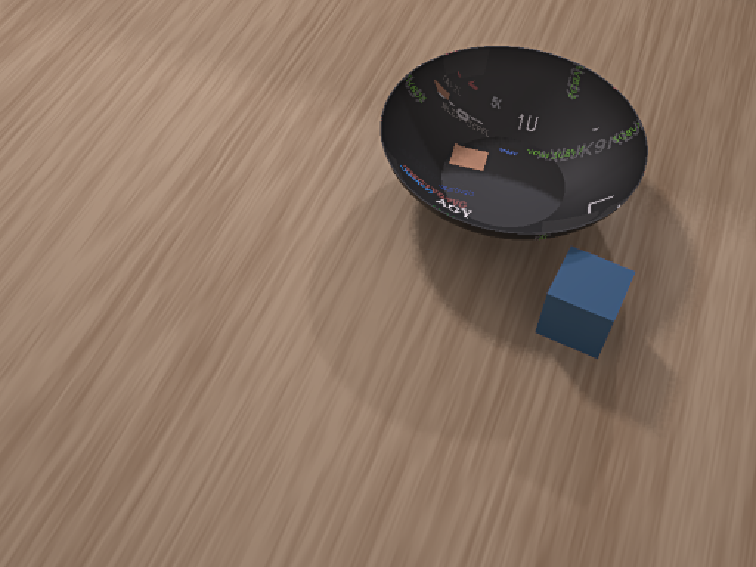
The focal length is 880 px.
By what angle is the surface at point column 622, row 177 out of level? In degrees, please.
50°
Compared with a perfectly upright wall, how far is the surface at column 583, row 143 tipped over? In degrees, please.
50°
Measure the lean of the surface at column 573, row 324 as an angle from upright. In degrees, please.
0°
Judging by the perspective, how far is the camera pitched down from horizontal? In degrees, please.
53°
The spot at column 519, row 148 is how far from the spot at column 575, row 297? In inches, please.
7 inches
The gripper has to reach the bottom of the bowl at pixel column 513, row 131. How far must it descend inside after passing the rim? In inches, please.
2 inches
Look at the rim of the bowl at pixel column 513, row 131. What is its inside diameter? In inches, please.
7 inches
